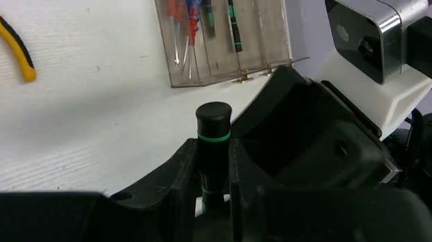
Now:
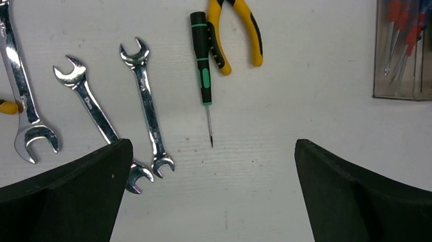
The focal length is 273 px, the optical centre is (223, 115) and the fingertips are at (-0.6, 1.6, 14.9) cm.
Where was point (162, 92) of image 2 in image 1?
out of view
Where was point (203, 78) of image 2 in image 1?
out of view
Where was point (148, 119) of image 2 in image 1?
out of view
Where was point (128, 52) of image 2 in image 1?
out of view
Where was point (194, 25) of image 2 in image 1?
out of view
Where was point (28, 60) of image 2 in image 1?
out of view
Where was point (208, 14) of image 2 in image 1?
out of view
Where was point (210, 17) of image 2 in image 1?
out of view
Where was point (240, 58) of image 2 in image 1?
[5, 73]
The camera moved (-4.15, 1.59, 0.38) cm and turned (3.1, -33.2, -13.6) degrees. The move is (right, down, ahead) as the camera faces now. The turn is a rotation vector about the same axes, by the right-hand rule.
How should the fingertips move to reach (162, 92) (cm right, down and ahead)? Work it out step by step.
Match in image 1: out of view, so can't triangulate
Depth by eye ≈ 28.9 cm
Right of the camera = (x − centre x) × depth / focal length = (162 − 223) × 28.9 / 273 = -6.5 cm
Down from the camera = (y − centre y) × depth / focal length = (92 − 115) × 28.9 / 273 = -2.4 cm
Offset = (right, down, depth) − fingertips = (-6.5, -2.4, 28.9) − (-0.6, 1.6, 14.9) = (-5.9, -4.0, 14.0) cm
If I closed now, would that point be between the fingertips? no
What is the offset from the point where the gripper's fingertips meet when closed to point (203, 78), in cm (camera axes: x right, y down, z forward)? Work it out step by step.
Match in image 1: out of view, so can't triangulate
Depth by eye ≈ 28.9 cm
Right of the camera = (x − centre x) × depth / focal length = (203 − 223) × 28.9 / 273 = -2.1 cm
Down from the camera = (y − centre y) × depth / focal length = (78 − 115) × 28.9 / 273 = -3.9 cm
Offset = (right, down, depth) − fingertips = (-2.1, -3.9, 28.9) − (-0.6, 1.6, 14.9) = (-1.5, -5.5, 14.0) cm
If I closed now, would that point be between the fingertips? no
